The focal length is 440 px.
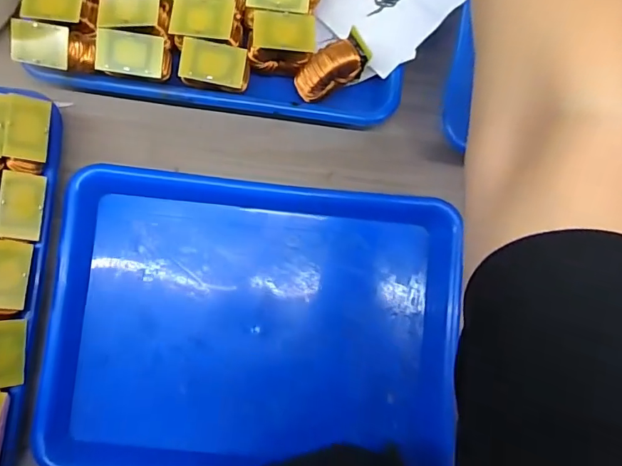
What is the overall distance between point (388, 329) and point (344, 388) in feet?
0.211

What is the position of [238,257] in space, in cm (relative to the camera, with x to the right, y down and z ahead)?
(-6.5, 2.2, 38.5)

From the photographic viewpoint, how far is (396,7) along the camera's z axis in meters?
0.409

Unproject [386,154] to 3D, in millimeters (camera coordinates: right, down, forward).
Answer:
(65, -70, 410)

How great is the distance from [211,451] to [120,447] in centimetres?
7.7

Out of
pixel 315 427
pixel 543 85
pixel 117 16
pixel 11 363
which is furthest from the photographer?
pixel 315 427

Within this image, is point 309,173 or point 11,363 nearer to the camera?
point 11,363

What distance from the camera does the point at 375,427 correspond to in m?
0.384

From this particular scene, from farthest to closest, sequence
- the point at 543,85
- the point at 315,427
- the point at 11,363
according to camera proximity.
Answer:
1. the point at 315,427
2. the point at 11,363
3. the point at 543,85

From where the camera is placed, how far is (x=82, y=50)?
0.334 meters

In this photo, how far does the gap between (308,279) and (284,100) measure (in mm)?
158

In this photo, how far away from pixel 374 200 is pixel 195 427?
0.820 feet

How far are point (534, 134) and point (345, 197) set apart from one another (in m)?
0.194

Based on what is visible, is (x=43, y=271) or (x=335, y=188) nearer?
(x=43, y=271)

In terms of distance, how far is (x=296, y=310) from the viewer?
39.3 cm

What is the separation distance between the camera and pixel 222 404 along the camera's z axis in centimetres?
37.5

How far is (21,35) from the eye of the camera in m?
0.320

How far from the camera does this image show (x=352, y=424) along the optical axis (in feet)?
1.262

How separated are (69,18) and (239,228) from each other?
0.214 metres

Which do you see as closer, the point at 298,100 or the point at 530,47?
the point at 530,47

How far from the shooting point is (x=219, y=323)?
0.380 meters

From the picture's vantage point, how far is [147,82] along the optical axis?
36.1 cm

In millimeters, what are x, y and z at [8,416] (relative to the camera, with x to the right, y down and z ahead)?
(-232, 142, 308)
